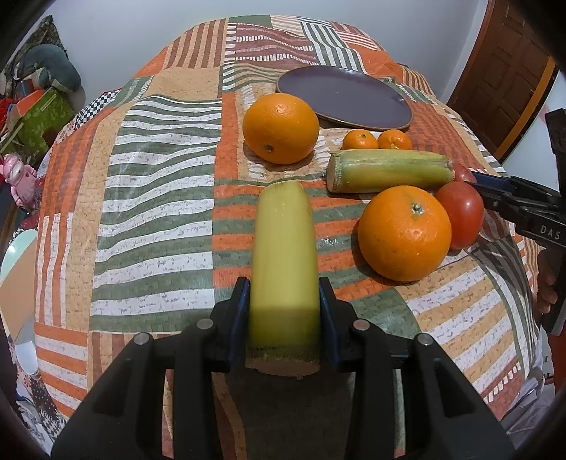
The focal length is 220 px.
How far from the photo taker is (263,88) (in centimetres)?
25.1

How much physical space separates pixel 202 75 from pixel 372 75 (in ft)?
1.15

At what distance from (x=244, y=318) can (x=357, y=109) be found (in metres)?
0.27

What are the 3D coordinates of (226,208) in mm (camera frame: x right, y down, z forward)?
(-41, -15, 155)

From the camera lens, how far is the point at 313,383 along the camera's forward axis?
90 mm

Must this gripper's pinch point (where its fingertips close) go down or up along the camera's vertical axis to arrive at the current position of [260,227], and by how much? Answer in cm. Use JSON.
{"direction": "up", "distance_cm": 3.5}

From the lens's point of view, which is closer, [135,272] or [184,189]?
[135,272]

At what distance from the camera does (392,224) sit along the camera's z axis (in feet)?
0.36

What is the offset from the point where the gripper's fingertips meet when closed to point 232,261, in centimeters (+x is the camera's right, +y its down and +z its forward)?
(-3.1, -1.4, 0.1)

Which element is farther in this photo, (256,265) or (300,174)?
(300,174)

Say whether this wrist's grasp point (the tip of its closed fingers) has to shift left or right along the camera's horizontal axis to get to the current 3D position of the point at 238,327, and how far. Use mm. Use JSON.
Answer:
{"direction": "left", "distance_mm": 18}

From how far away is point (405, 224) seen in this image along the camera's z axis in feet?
0.35

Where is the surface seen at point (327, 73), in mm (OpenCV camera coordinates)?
(72, -254, 286)

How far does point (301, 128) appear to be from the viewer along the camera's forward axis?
0.16m

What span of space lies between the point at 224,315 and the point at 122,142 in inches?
8.34

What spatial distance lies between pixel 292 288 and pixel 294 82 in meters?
0.28

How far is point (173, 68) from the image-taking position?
27.7 cm

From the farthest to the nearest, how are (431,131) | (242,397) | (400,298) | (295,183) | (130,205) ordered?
(431,131) → (130,205) → (295,183) → (400,298) → (242,397)

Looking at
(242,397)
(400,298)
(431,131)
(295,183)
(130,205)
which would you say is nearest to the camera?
(242,397)

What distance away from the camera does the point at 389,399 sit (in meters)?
0.04

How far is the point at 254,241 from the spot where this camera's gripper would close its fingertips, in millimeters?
32

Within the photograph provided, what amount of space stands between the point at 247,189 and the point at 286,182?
4.1 centimetres

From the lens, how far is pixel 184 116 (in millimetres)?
223

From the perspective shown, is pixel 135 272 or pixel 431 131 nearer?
pixel 135 272

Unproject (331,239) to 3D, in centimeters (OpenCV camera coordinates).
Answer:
(3.3, 0.7, 14.6)

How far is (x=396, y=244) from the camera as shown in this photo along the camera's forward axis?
0.354 ft

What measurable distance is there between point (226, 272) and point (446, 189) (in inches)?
6.67
